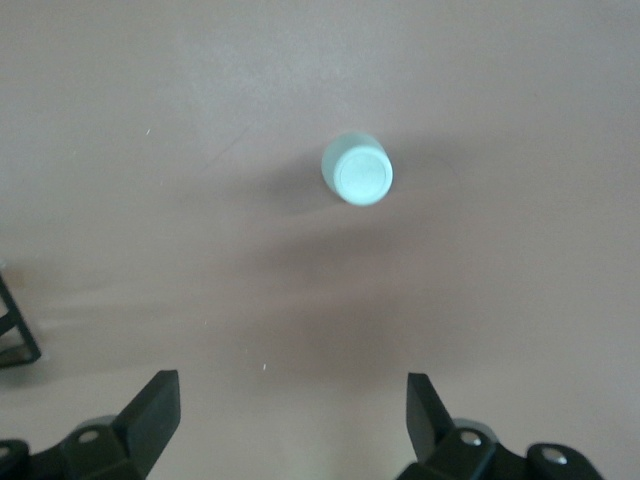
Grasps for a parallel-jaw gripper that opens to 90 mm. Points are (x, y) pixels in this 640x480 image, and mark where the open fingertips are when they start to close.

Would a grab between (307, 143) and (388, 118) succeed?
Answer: No

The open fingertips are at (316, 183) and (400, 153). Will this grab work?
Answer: Yes

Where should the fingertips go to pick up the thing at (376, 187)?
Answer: [[329, 196], [385, 140]]

